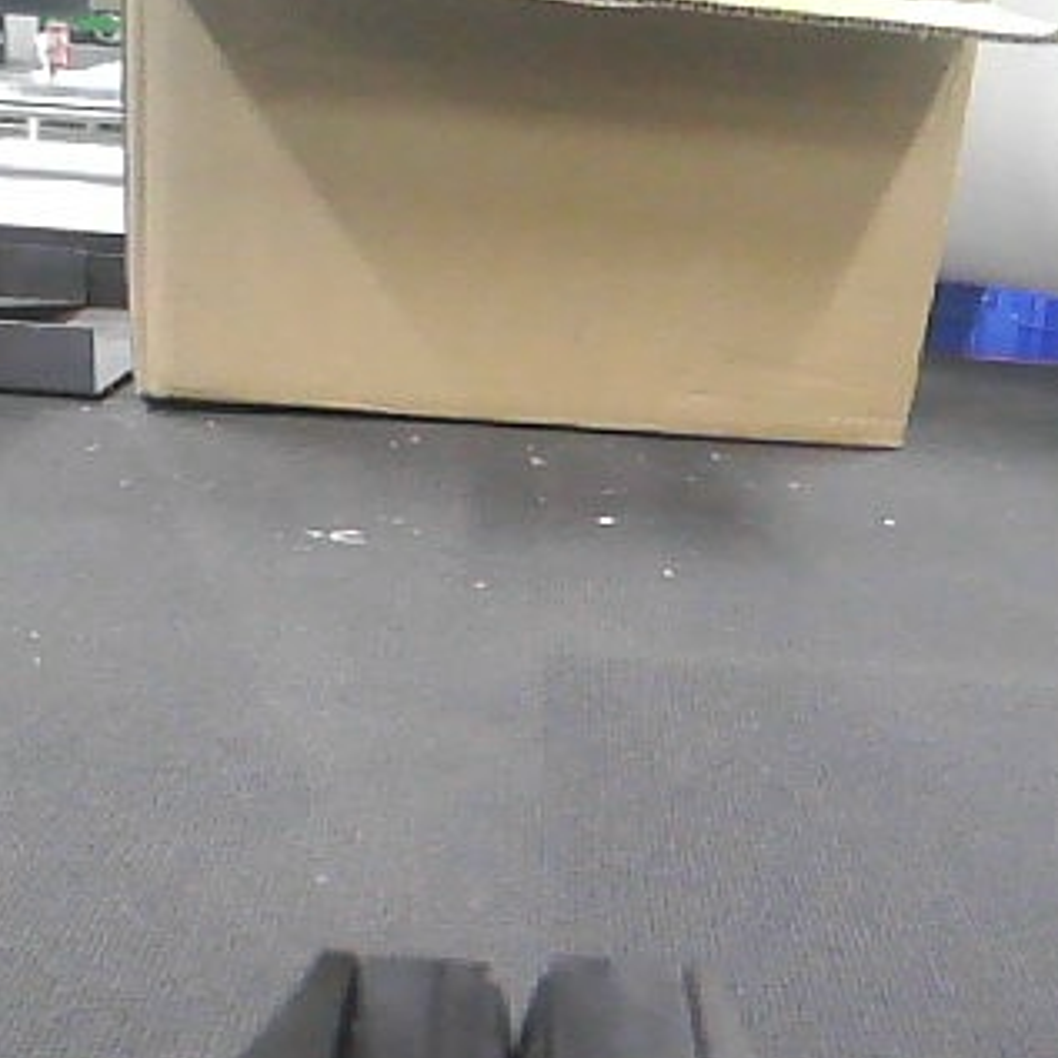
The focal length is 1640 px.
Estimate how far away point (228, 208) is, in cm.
86.7
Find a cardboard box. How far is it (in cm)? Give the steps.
Pixel: (635, 208)
Edges: (136, 171), (942, 223)
Size in the image = sqrt((942 - 136)^2 + (223 - 171)^2) = 808 px
Real size: about 43.3 cm
Depth = focal length * real size / size in the image = 1640 * 43.3 / 808 = 87.9 cm
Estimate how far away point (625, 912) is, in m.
0.428
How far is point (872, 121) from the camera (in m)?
0.885
